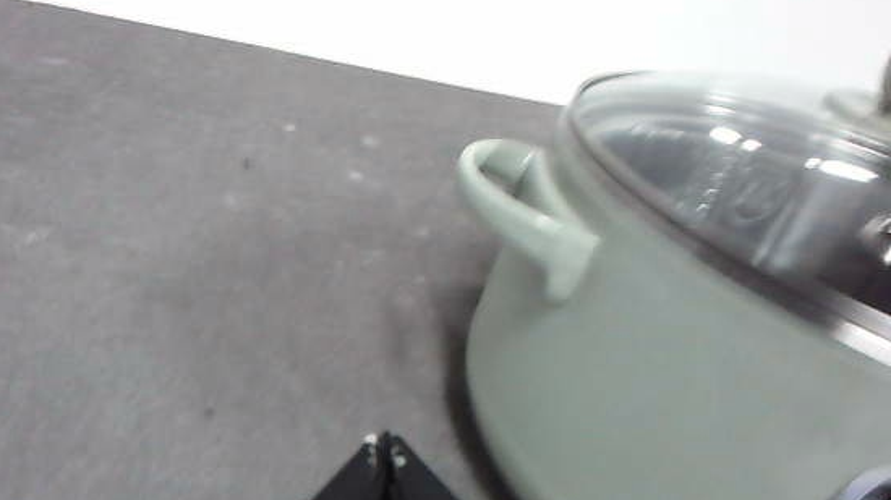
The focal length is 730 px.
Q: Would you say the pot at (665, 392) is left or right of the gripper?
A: Right, no doubt.
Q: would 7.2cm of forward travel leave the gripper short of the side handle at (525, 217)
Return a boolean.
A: True
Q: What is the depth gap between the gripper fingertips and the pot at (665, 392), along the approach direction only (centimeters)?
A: Close to 8.2cm.
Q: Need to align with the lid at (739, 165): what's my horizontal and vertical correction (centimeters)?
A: 16.9cm right and 1.4cm up.
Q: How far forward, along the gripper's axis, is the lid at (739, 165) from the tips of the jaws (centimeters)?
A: Approx. 24.0cm.
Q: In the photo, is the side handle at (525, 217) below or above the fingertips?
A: In the photo, the side handle at (525, 217) is above the fingertips.
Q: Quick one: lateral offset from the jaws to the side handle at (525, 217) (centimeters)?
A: For the side handle at (525, 217): 4.5cm right.
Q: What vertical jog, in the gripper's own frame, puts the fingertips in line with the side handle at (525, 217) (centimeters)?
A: 1.8cm up in the tool frame.
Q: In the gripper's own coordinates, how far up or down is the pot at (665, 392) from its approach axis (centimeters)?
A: The gripper should go 2.7cm down.
